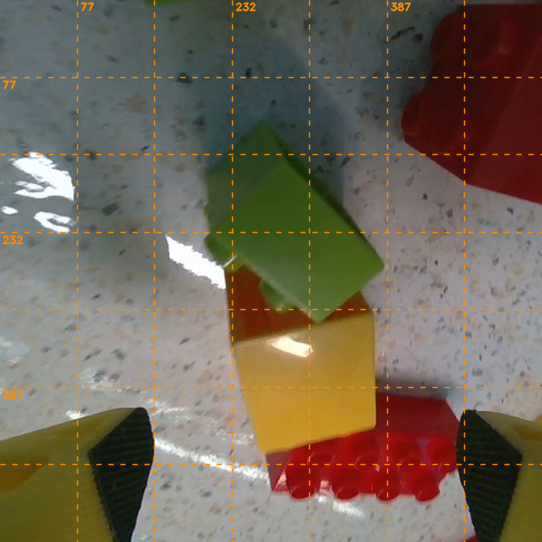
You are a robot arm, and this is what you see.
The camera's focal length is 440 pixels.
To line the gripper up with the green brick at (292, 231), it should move 0 cm to the left and 4 cm up.
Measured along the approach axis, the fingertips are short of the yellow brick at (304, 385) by 1 cm.
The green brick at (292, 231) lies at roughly 8 cm from the camera.
